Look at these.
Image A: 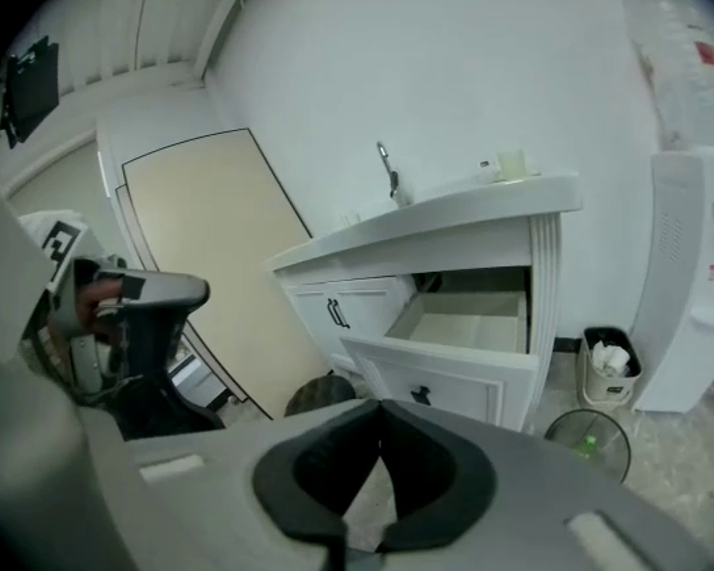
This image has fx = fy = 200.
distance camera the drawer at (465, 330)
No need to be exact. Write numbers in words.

three hundred eighty-seven millimetres

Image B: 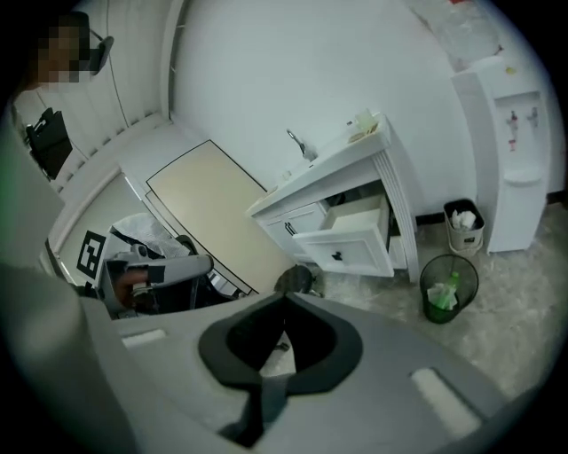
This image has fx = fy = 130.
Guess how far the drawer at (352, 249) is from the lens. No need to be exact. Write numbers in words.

three hundred fifty-one millimetres

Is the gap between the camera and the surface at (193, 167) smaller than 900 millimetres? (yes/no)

no

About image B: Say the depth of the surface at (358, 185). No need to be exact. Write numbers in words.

four hundred seventeen millimetres

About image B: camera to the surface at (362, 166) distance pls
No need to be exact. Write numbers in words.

three hundred sixty-two millimetres

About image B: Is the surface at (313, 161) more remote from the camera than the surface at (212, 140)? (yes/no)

no

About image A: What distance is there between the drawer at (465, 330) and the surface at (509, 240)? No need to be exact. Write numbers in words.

two hundred twelve millimetres

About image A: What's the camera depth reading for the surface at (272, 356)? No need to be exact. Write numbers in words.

one thousand fifty-eight millimetres

